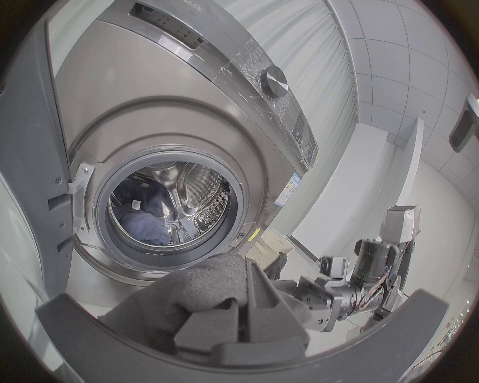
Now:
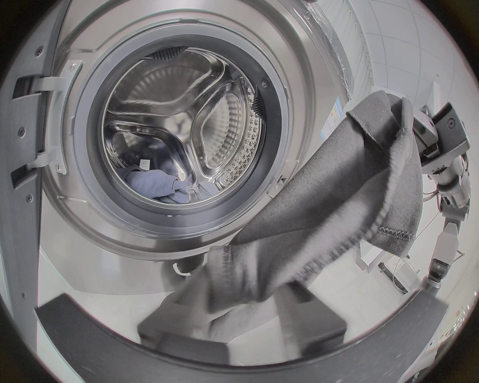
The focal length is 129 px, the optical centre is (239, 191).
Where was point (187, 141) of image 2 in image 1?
[173, 186]
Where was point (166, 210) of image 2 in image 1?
[152, 250]
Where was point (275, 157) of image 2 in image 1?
[233, 224]
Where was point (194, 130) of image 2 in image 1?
[179, 180]
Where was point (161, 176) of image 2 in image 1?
[150, 222]
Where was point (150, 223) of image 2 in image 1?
[142, 262]
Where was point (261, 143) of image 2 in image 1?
[226, 208]
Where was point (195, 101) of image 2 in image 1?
hidden
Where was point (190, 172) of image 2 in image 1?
[172, 210]
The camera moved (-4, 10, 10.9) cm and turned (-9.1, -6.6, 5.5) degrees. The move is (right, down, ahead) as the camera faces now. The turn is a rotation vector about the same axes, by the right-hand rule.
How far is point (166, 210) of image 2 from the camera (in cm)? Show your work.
Match in image 1: (152, 250)
Lens distortion: too large to triangulate
Depth ≈ 25.1 cm
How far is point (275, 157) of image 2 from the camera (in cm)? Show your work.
Match in image 1: (233, 224)
Lens distortion: small
Corrected for the turn = (233, 224) rotated by (9.1, 6.6, -5.5) degrees = (250, 203)
Disparity in y = 203 - 157 = 46 px
Pixels from centre = 203 - 191 = 12 px
Depth = (focal length · move down - pixels from centre · move ahead) / disparity = (129 · 10 - 12 · 10.9) / 46 = (1290 - 130.8) / 46 = 1159.2 / 46 = 25.2 cm
